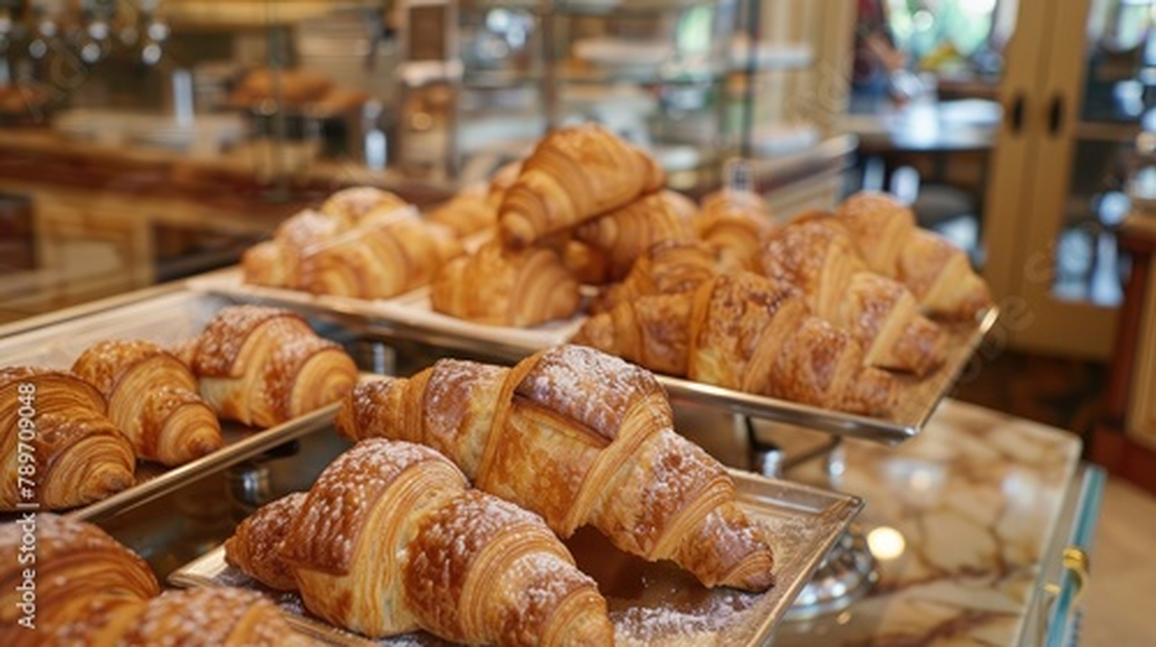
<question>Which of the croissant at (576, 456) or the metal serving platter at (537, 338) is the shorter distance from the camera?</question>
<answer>The croissant.</answer>
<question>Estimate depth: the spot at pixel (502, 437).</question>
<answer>65.2 centimetres.</answer>
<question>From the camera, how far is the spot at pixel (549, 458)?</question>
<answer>64.3 centimetres.</answer>
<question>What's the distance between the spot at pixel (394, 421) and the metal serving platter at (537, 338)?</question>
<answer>17.5 centimetres.</answer>
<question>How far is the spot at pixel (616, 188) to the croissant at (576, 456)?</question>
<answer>27.3 centimetres.</answer>
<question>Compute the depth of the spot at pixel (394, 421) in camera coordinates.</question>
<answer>68.3 centimetres.</answer>
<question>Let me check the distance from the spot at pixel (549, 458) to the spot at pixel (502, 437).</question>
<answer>2.2 centimetres.</answer>
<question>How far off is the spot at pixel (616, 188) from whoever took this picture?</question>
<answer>88.2 centimetres.</answer>
